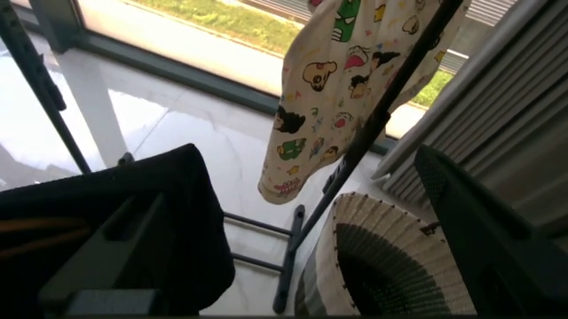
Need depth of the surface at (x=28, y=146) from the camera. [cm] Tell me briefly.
The range from the camera to the surface at (x=28, y=146) is 89.3 cm.
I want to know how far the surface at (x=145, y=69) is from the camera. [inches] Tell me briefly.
In this image, the depth of the surface at (x=145, y=69) is roughly 46.3 in.
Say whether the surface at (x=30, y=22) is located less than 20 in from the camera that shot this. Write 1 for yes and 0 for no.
0
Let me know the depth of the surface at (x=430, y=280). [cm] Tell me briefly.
The range from the camera to the surface at (x=430, y=280) is 71.3 cm.
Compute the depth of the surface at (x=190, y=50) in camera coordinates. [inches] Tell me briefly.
The surface at (x=190, y=50) lies at roughly 45.8 in from the camera.
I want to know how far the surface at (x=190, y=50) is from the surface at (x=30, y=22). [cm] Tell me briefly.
The distance separating the surface at (x=190, y=50) and the surface at (x=30, y=22) is roughly 65.1 cm.
